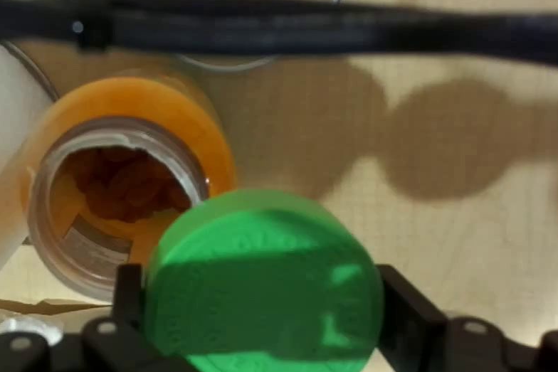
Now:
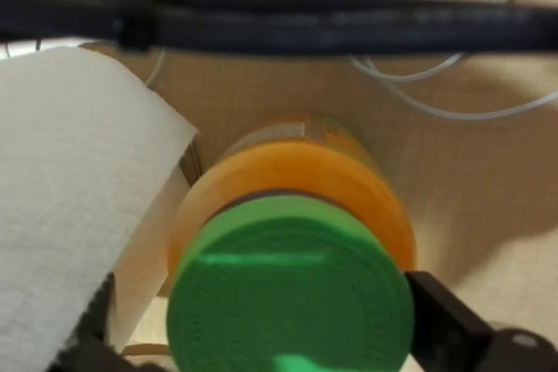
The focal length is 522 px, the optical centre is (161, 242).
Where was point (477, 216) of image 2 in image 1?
[247, 157]
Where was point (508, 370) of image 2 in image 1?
on the gripper
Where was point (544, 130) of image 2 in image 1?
[289, 79]
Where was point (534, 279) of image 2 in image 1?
hidden
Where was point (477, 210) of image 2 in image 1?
[246, 151]
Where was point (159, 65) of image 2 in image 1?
out of view
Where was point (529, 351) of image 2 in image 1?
on the gripper
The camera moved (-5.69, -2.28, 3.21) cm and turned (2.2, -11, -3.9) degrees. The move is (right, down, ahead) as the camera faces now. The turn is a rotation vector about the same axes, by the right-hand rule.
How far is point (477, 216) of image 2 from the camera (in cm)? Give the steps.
Match in image 1: (247, 157)
Lens distortion: small
Corrected for the turn = (247, 157) rotated by (-2.2, 11, 3.9) degrees = (359, 183)
Shift in x = 359 - 477 = -118 px
Pixels from centre = 359 - 161 = 198 px
Depth = (focal length × move right - pixels from centre × move ahead) / shift = (522 × (-5.69) - 198 × 3.21) / (-118) = (-2970.18 - 635.58) / (-118) = -3605.76 / (-118) = 30.6 cm
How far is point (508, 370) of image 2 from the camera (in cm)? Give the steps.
Match in image 1: it moves with the camera, so can't triangulate
Depth by eye ≈ 10.1 cm
